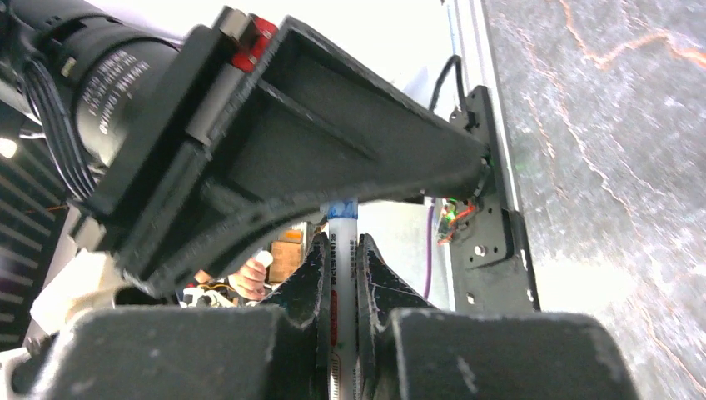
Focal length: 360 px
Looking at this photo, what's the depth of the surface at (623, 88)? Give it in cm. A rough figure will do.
Roughly 25 cm from the viewpoint.
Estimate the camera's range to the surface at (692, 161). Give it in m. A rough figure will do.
Roughly 0.20 m.
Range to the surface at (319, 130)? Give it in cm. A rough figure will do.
Roughly 12 cm from the viewpoint.
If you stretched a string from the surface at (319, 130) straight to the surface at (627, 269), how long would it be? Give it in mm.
Approximately 229 mm.
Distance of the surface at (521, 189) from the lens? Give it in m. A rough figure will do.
Its depth is about 0.33 m.
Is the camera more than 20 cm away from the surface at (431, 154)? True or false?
False.
